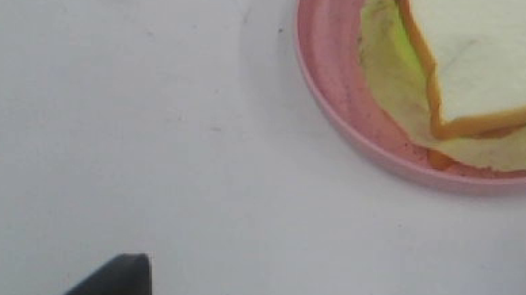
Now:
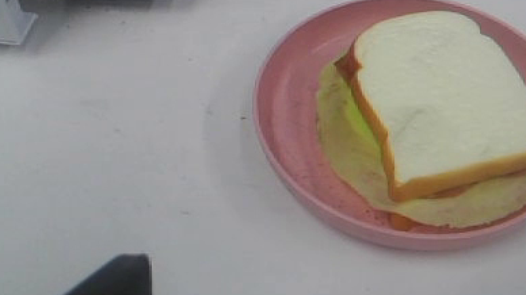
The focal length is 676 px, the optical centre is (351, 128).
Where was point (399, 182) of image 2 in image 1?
[444, 119]
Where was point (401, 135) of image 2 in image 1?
[451, 68]
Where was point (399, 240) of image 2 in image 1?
[437, 179]
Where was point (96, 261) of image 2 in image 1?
[123, 172]
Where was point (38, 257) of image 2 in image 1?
[64, 162]
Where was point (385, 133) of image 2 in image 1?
[433, 63]
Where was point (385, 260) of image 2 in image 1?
[420, 197]
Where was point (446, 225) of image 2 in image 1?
[488, 167]
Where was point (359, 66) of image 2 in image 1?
out of view
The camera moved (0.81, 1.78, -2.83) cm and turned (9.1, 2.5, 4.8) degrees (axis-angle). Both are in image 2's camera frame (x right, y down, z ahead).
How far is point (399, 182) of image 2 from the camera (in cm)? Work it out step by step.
In image 1: (444, 119)
Lens distortion: small
With the camera's turn undone = (444, 119) rotated by (-9.1, -2.5, -4.8) degrees = (418, 220)
Shift in y = 220 − 182 = 38 px
Pixels from centre = 220 − 128 = 92 px
Depth = (focal length × move down − pixels from centre × move ahead) ÷ shift = (676 × 1.78 − 92 × (-2.83)) ÷ 38 = (1203.28 − (-260.36)) ÷ 38 = 1463.64 ÷ 38 = 38.5 cm
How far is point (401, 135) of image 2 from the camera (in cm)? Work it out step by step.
In image 1: (451, 68)
Lens distortion: small
With the camera's turn undone = (451, 68) rotated by (-9.1, -2.5, -4.8) degrees = (420, 169)
Shift in y = 169 − 135 = 34 px
Pixels from centre = 169 − 128 = 41 px
Depth = (focal length × move down − pixels from centre × move ahead) ÷ shift = (676 × 1.78 − 41 × (-2.83)) ÷ 34 = (1203.28 − (-116.03)) ÷ 34 = 1319.31 ÷ 34 = 38.8 cm
